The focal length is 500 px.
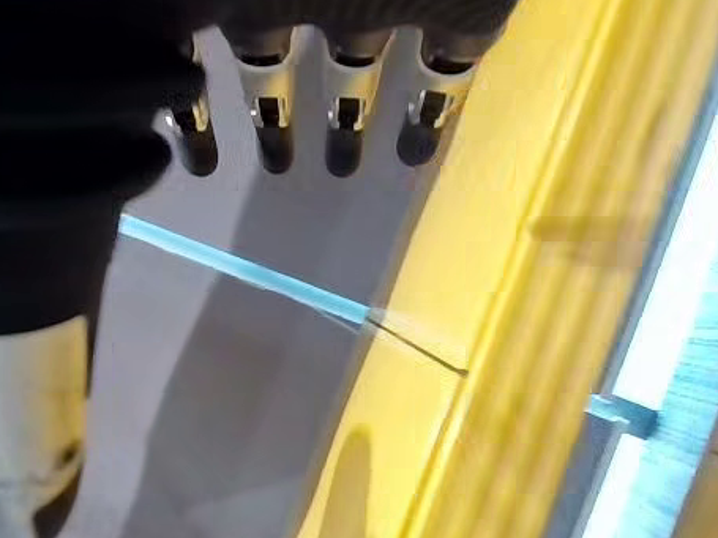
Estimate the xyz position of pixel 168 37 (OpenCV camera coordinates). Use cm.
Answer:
(-2.5, -3.1, 6.4)

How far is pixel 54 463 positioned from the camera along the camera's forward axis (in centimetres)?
8.7

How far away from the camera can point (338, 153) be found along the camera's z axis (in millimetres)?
189

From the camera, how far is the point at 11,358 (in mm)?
67

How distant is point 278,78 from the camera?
153 millimetres

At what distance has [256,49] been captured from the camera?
5.17 inches

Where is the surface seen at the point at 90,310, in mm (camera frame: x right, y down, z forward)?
(-44, 7, 76)

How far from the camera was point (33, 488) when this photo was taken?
0.282 ft

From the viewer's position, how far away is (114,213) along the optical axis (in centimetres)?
7.1

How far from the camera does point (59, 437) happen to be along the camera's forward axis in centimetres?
8.4

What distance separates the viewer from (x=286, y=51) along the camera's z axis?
5.57 inches

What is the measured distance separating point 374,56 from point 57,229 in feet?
0.359

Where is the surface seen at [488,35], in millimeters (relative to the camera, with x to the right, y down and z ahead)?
(25, -46, 107)
